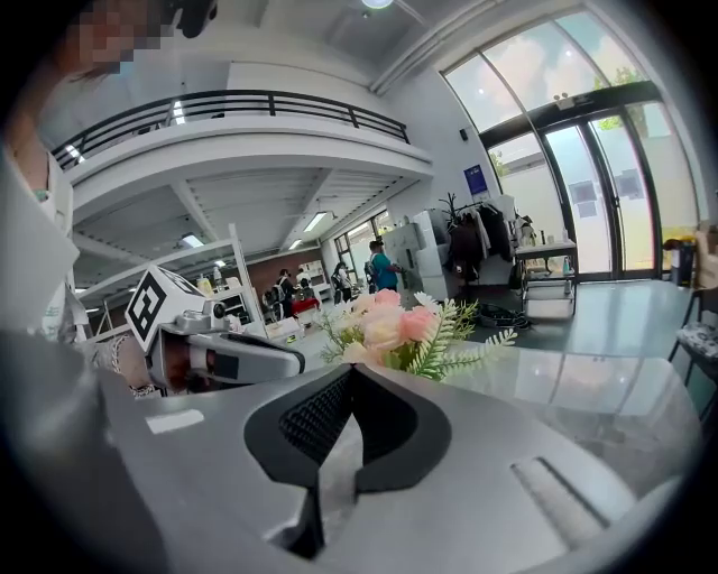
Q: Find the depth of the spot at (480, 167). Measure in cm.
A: ~209.8 cm
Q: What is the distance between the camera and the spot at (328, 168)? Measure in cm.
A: ~216.6 cm
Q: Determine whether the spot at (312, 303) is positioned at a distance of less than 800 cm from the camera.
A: yes
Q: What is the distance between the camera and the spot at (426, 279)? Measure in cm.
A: ~300.9 cm
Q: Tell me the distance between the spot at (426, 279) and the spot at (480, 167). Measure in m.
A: ~2.179 m
